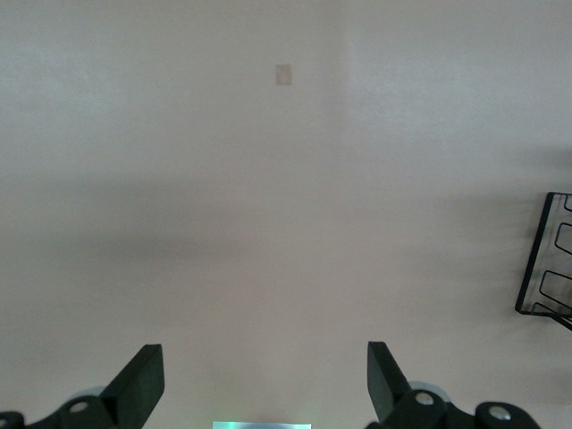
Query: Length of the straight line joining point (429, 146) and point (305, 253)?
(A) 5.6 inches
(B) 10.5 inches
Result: (B) 10.5 inches
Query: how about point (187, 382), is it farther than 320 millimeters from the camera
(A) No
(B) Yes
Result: (B) Yes
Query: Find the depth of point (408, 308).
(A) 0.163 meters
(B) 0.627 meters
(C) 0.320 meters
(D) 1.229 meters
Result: (B) 0.627 meters
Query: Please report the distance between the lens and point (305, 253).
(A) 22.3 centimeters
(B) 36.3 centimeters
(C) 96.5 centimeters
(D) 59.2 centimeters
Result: (D) 59.2 centimeters
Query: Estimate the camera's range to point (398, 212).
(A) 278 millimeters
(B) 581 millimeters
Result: (B) 581 millimeters
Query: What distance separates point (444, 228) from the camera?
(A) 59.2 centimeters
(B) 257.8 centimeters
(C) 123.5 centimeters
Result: (A) 59.2 centimeters
